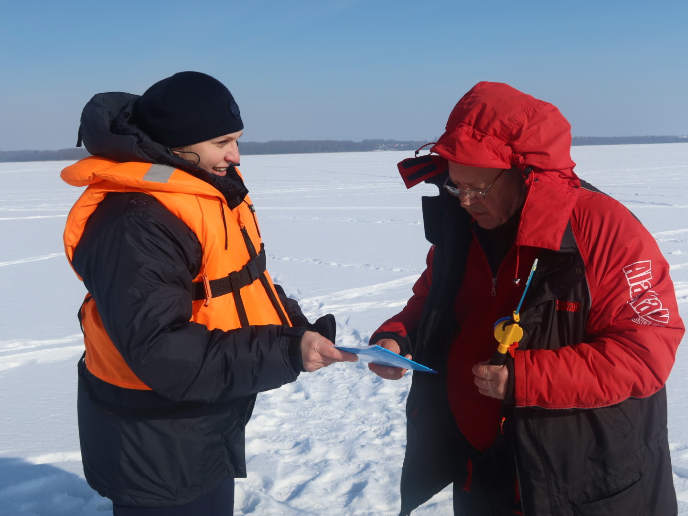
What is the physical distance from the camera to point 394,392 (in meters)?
3.58

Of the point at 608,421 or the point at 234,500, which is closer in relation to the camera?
the point at 608,421

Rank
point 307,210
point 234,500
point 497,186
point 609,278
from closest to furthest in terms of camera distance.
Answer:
point 609,278, point 497,186, point 234,500, point 307,210

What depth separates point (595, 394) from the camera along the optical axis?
139 centimetres

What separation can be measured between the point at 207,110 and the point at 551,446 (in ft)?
4.24

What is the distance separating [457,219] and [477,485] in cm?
83

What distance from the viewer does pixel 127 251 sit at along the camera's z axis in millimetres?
1401

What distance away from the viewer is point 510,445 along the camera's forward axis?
5.45 feet

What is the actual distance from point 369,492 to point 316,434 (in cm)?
58

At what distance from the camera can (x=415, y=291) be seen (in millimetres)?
2113

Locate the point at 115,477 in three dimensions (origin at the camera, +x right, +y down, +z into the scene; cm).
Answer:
(-63, 60, 164)

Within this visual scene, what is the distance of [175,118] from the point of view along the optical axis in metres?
1.62

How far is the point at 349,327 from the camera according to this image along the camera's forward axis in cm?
466

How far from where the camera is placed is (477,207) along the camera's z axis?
1728mm

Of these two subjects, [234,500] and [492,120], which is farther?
[234,500]

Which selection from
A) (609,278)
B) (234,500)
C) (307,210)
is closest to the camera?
(609,278)

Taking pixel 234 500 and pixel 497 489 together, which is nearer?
pixel 497 489

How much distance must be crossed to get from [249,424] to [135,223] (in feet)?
6.90

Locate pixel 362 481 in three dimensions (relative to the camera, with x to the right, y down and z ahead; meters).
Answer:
(0.09, 1.04, 2.74)

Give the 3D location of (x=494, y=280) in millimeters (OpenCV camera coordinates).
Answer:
(446, 66, 1728)

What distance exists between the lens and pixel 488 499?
178 centimetres

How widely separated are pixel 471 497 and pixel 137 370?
1.11 m

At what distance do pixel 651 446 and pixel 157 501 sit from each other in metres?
1.34
